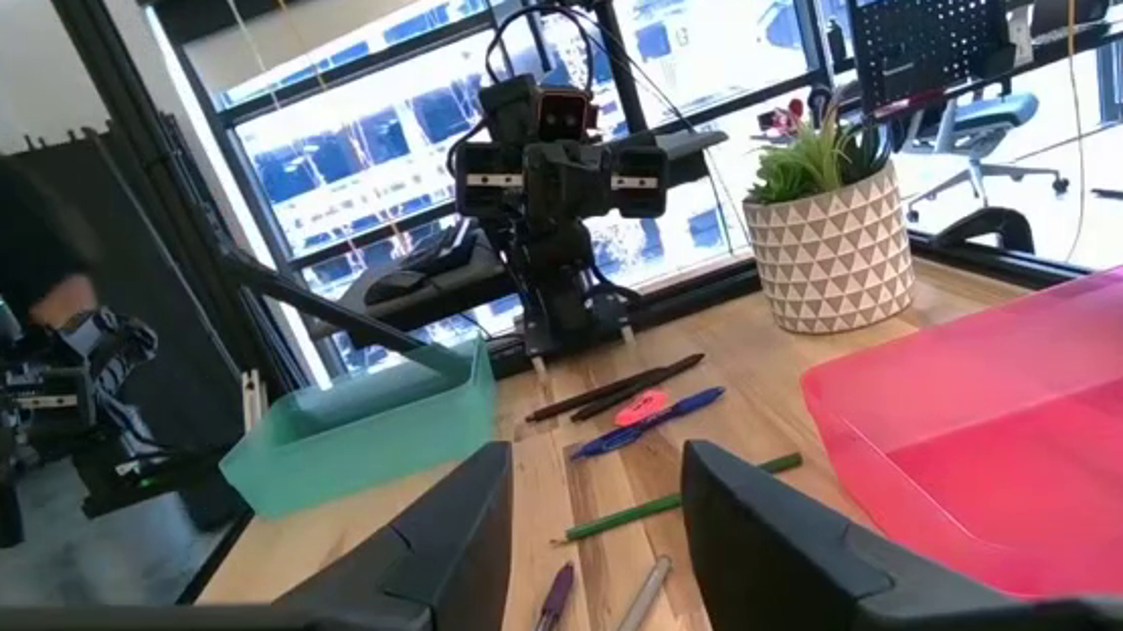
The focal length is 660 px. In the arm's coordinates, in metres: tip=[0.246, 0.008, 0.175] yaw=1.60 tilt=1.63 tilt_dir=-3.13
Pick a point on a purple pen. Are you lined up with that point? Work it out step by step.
Purple pen: pixel (555, 605)
Spot straight below the gripper: below the picture
Error right in the picture ~ -0.065 m
Error up in the picture ~ 0.216 m
Picture right, in the arm's axes = (cos(yaw), sin(yaw)) = (cos(1.60), sin(1.60)) = (-0.029, 1.000)
Picture up, in the arm's axes = (-sin(yaw), cos(yaw)) = (-1.000, -0.029)
Move = error right * picture right + error up * picture up = -0.065 * (-0.029, 1.000) + 0.216 * (-1.000, -0.029) = (-0.214, -0.071) m
New position = tip + move = (0.246, 0.008) + (-0.214, -0.071) = (0.032, -0.063) m
Length of the move = sqrt((-0.214)**2 + (-0.071)**2) = 0.225 m
Lined up (within 0.02 m)? 0.225 >= 0.02, so no
